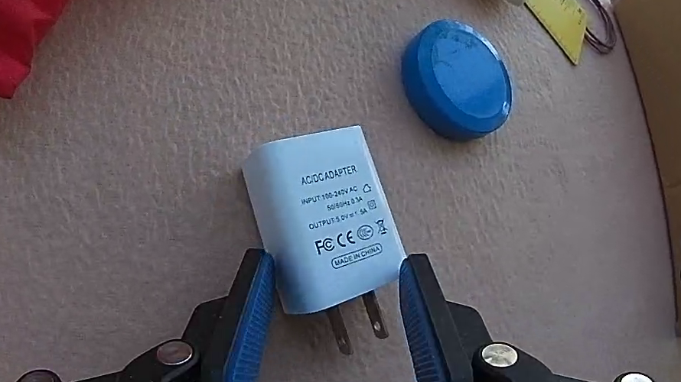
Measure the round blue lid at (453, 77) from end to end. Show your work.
True size: about 4.7 cm
Edge pixels: (422, 30), (490, 132)
Apparent size = sqrt((490 - 422)^2 + (132 - 30)^2) = 123 px
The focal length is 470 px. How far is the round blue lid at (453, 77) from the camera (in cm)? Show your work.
Depth = focal length * true size / apparent size = 470 * 4.7 / 123 = 18.0 cm
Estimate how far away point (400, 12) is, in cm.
19.1
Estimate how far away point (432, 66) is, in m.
0.17
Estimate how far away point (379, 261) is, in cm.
12.5
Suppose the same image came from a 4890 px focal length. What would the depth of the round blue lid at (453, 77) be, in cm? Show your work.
Depth = focal length * true size / apparent size = 4890 * 4.7 / 123 = 186.9 cm
